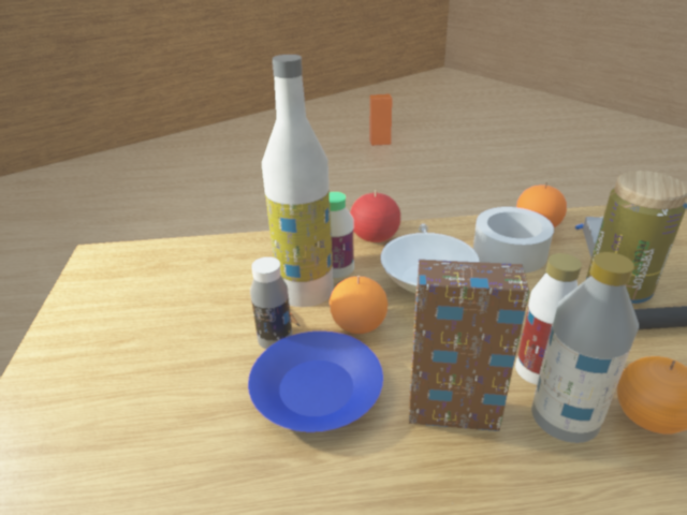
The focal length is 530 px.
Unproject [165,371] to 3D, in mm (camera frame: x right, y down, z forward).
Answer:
(-200, 128, 594)

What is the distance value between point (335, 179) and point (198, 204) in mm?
695

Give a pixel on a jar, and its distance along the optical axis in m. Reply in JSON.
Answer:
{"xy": [642, 226], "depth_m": 0.608}

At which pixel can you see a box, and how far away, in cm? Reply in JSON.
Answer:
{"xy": [465, 341], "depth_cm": 45.8}

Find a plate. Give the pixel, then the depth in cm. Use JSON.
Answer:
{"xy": [315, 381], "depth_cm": 57.1}

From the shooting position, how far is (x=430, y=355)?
0.472 meters

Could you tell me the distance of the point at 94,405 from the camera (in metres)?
0.556

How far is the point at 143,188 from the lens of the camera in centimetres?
268.1

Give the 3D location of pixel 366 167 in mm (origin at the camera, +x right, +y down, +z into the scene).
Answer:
(123, -479, 2824)

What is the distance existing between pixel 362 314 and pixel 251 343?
0.455 feet

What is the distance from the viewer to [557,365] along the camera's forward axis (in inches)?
18.61

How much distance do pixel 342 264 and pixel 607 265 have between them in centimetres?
36.9

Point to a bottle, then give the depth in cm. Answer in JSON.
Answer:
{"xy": [297, 192], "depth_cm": 59.3}

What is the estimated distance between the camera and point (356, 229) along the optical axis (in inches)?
30.81

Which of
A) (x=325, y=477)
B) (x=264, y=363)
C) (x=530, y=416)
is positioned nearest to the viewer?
(x=325, y=477)

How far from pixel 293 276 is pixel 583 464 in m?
0.370

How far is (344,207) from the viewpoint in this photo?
27.31 inches

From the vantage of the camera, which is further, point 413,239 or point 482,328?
point 413,239

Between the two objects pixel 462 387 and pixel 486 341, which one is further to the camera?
pixel 462 387

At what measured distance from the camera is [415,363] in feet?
1.572

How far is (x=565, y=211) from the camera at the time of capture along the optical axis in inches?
31.35
